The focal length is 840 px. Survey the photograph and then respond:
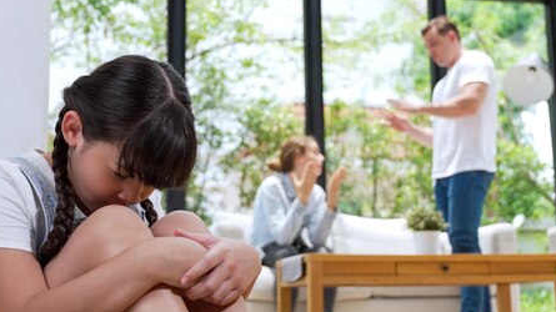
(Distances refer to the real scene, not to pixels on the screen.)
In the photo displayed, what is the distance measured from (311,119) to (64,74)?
1602 millimetres

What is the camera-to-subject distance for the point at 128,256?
3.82ft

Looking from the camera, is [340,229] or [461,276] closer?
[461,276]

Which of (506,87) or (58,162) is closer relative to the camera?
(58,162)

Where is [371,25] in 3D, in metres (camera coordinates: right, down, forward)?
(0.64, -0.90, 5.78)

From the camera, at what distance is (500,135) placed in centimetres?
599

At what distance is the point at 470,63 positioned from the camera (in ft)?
13.0

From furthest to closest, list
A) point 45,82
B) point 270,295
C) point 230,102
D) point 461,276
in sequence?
point 230,102 > point 270,295 > point 461,276 > point 45,82

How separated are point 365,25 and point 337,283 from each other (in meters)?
2.74

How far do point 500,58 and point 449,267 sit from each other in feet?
9.56

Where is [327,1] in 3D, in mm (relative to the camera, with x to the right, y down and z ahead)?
(341, -1053, 5738)

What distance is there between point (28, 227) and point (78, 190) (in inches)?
5.0

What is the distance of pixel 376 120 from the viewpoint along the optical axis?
5.63 m

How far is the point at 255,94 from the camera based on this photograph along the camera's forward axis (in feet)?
18.0

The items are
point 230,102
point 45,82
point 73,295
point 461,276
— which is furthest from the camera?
point 230,102

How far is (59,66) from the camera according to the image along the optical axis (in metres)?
5.26

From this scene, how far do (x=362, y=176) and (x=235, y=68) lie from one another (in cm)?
111

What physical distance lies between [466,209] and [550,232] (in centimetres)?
147

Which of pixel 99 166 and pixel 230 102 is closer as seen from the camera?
pixel 99 166

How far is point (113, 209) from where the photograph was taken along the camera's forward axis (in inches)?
48.6

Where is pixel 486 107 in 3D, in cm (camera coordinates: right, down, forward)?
(98, -23, 398)

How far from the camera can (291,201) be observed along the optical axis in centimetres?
431

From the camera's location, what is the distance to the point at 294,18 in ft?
18.6
